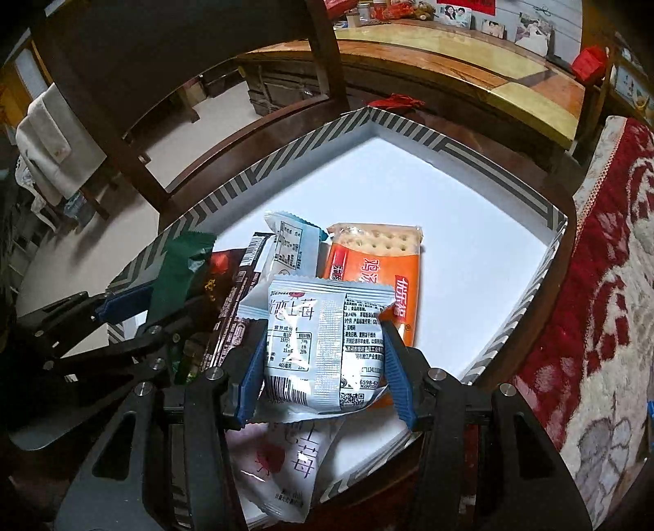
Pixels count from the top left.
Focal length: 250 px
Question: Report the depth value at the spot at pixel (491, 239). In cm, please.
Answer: 16.1

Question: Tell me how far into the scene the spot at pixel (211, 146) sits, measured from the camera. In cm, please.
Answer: 120.7

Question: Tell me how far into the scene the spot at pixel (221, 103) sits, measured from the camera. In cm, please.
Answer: 158.4

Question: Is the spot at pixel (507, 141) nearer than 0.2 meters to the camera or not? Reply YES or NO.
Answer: NO

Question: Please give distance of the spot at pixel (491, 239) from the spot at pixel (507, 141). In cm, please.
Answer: 32.5

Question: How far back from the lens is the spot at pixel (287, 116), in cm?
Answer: 32.6

